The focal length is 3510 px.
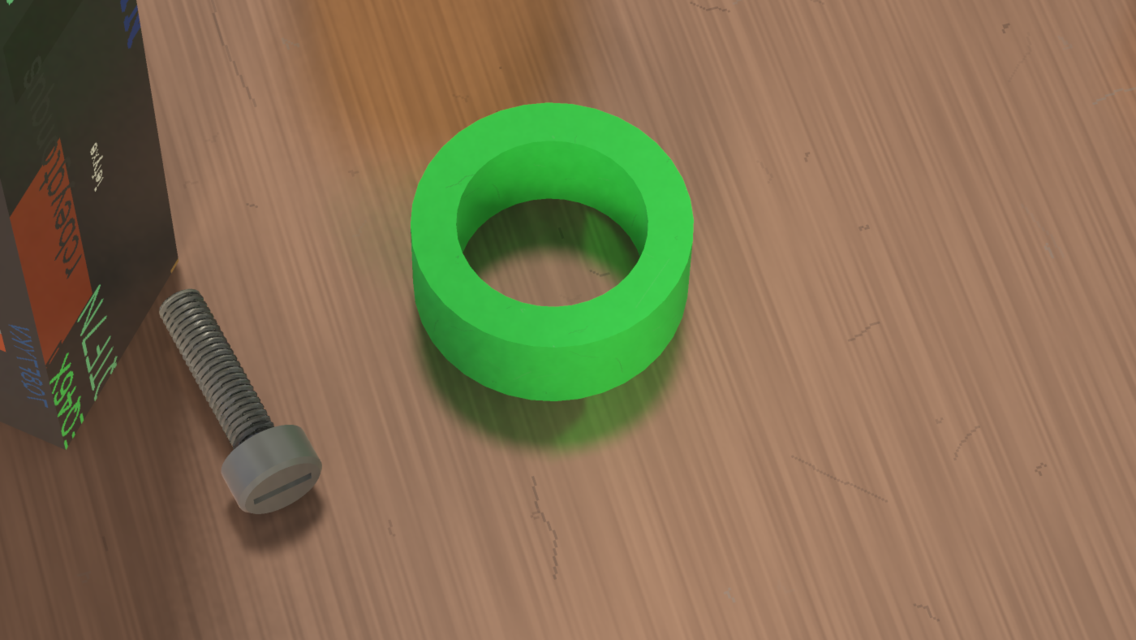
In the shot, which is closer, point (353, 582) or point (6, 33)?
point (6, 33)

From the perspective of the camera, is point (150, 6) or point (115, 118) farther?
point (150, 6)

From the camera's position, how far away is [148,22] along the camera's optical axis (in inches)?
24.60

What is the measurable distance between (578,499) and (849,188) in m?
0.077

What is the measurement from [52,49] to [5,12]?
0.90 inches

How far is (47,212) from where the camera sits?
53.0cm

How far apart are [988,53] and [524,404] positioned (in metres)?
0.109

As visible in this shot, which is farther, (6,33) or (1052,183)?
(1052,183)

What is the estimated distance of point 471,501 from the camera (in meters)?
0.580

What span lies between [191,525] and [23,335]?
47 mm

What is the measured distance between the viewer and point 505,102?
2.027 feet

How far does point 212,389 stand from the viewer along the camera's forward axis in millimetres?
578

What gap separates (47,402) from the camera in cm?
56.9

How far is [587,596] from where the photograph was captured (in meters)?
0.572

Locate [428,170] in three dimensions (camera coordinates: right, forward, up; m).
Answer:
(-0.023, 0.589, 0.025)

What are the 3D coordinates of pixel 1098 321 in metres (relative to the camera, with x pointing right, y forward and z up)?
(0.090, 0.599, 0.000)

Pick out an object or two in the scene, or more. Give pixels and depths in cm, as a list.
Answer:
- bolt (259, 447): 56.8 cm

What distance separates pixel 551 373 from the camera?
581mm
